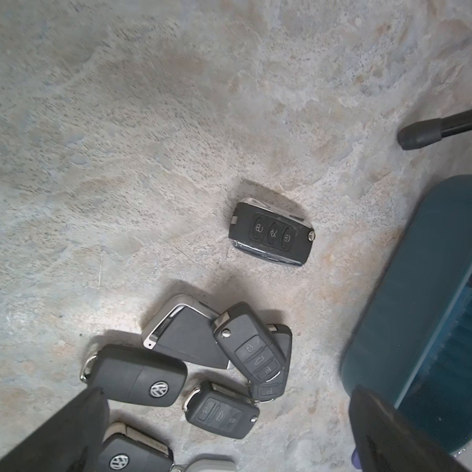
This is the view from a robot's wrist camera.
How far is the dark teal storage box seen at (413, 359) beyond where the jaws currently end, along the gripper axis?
7.8 centimetres ahead.

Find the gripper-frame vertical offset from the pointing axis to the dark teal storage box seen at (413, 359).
In gripper coordinates, the vertical correction needed to align with the dark teal storage box seen at (413, 359) is 7.1 centimetres down.

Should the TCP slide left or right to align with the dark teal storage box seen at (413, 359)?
For the dark teal storage box seen at (413, 359), it's right.

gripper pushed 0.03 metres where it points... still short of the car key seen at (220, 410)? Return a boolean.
true

